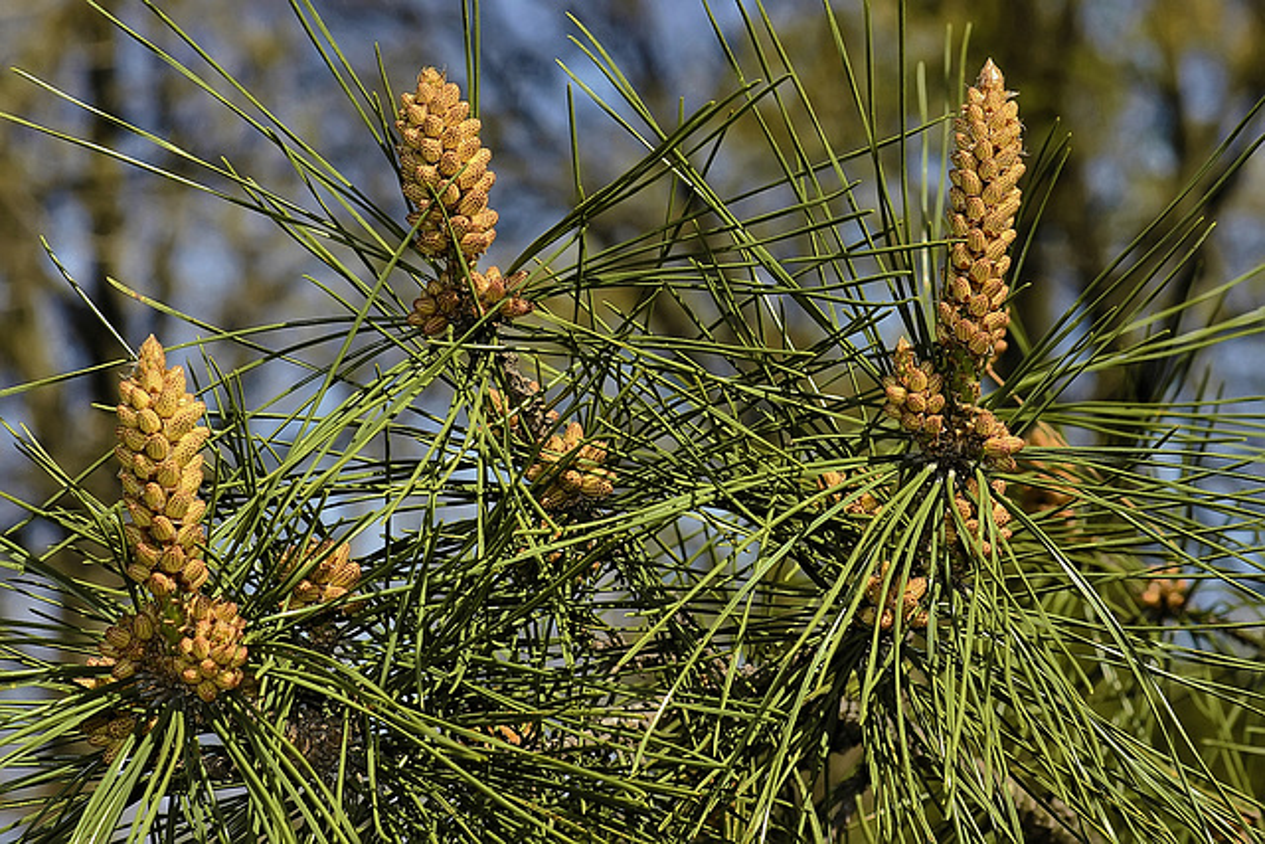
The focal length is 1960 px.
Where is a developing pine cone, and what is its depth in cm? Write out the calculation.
Location: (981, 226)
Edge pixels: (969, 400), (993, 64)
Apparent size = √((993 - 969)² + (400 - 64)²) = 337 px
True size ≈ 8.8 cm
Distance from the camera = focal length × true size / apparent size = 1960 × 8.8 / 337 = 51.2 cm
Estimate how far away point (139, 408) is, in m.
0.44
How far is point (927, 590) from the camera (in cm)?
51.8
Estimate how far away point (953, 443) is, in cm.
51.9
